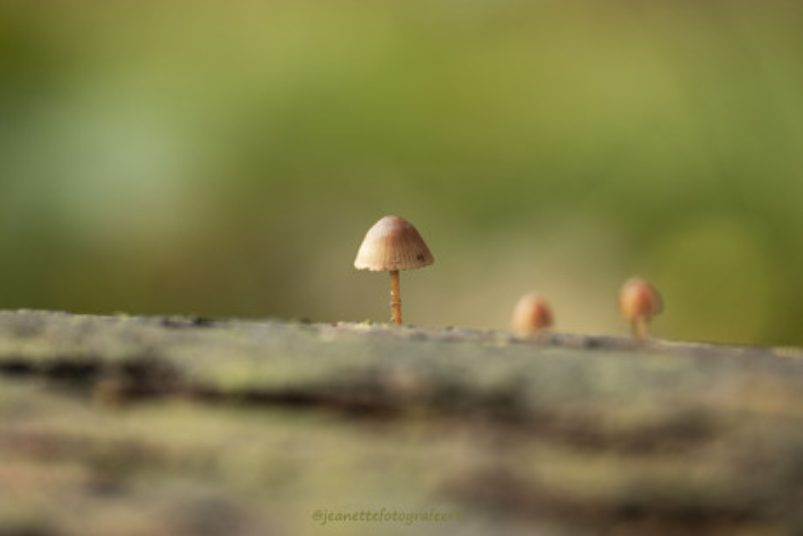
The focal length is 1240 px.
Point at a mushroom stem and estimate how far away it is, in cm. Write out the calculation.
Pixel: (395, 299)
Opposite edges: (393, 271), (397, 323)
Apparent size = √((397 − 393)² + (323 − 271)²) = 52 px
Actual size ≈ 1.0 cm
Distance from the camera = focal length × actual size / apparent size = 1240 × 1.0 / 52 = 23.8 cm
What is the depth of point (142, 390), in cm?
19.0
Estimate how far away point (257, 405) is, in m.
0.184
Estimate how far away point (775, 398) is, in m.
0.179
